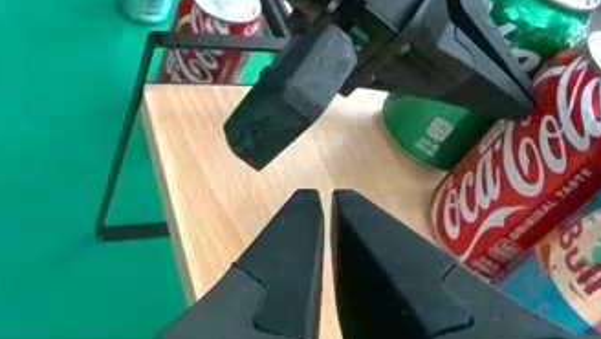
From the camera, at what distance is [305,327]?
6.3cm

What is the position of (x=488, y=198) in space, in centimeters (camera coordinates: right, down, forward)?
(8.3, 1.2, 26.8)

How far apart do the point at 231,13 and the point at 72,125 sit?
15.5cm

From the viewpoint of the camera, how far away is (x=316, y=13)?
0.231m

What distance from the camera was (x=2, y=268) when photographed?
0.368 meters

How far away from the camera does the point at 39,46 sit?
0.490 m

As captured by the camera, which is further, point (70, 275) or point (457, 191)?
point (70, 275)

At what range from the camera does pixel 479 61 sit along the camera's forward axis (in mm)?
236

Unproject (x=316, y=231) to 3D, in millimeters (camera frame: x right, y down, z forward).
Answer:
(2, 9, 87)

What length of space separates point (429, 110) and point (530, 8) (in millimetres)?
75

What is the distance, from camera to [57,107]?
459mm

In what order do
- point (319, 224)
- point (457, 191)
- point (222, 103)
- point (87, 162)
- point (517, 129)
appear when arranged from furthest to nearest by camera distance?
1. point (87, 162)
2. point (222, 103)
3. point (457, 191)
4. point (517, 129)
5. point (319, 224)

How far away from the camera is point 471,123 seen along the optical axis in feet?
1.018

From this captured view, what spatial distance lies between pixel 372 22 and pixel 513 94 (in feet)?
0.238

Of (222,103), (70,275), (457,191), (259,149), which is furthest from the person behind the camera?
(70,275)

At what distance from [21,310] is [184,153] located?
0.160 metres

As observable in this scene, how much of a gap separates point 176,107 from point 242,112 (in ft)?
0.391

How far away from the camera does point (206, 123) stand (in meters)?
0.305

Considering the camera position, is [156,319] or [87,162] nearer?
[156,319]

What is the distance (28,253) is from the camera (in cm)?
38.0

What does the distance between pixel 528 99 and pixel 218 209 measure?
0.143m

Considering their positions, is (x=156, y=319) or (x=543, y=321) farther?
(x=156, y=319)

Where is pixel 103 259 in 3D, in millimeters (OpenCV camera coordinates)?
(-131, 59, 397)
